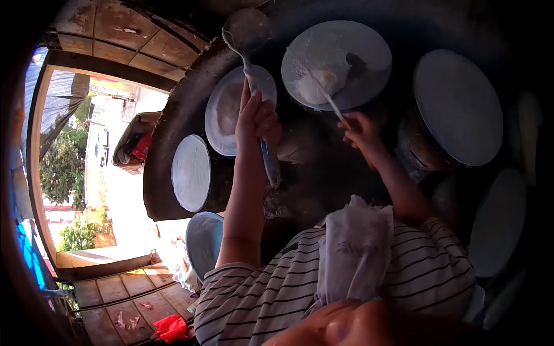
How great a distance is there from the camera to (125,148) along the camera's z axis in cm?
126.8

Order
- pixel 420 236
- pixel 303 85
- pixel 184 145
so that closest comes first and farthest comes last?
pixel 420 236
pixel 303 85
pixel 184 145

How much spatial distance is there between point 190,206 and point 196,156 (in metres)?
0.24

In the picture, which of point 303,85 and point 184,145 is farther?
point 184,145

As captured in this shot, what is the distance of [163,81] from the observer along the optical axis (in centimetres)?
148.2

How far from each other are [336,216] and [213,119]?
653mm

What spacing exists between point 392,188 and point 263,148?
289 mm

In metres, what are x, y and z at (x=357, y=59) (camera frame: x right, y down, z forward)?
(0.235, -0.329, 0.428)

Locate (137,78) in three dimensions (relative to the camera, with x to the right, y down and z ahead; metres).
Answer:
(-1.841, -1.159, 1.512)

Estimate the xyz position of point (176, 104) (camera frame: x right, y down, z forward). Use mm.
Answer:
(-541, -333, 774)

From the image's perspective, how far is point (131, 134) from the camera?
131.7cm

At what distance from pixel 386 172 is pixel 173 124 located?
104.7 centimetres

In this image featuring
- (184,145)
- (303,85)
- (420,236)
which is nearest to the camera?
(420,236)

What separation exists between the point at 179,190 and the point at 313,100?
0.76 metres

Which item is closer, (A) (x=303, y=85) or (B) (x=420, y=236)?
(B) (x=420, y=236)

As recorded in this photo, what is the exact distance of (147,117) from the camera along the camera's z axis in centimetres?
144.3

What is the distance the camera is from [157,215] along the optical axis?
909 millimetres

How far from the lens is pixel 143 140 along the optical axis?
1.44 m

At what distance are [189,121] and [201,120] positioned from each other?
0.09 metres

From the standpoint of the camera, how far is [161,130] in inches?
32.92

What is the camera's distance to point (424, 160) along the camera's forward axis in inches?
20.50

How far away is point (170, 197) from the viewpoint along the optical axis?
1.00 metres
